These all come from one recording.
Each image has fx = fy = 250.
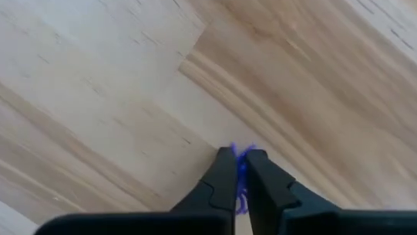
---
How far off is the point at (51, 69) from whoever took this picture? Approximately 0.094 m.
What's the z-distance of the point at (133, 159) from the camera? Maybe 0.102 m.
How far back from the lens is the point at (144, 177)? The depth is 0.103 m.
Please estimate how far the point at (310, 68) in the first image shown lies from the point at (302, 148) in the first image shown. Estimated: 0.030 m.
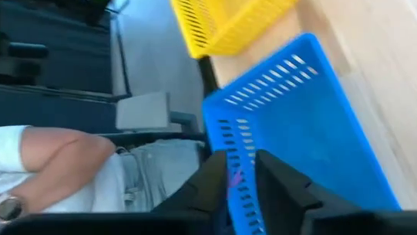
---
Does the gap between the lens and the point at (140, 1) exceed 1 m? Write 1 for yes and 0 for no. 1
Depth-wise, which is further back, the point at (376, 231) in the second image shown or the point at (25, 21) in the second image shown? The point at (25, 21) in the second image shown is the more distant one.
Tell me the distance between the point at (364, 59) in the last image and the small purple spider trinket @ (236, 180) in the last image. About 0.141 m, straight-line.
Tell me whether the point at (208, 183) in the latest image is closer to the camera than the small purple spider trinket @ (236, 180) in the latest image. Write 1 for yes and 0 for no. 1
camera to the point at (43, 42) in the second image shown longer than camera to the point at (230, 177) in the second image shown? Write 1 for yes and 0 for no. 1
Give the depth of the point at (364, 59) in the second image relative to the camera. 0.191 m.
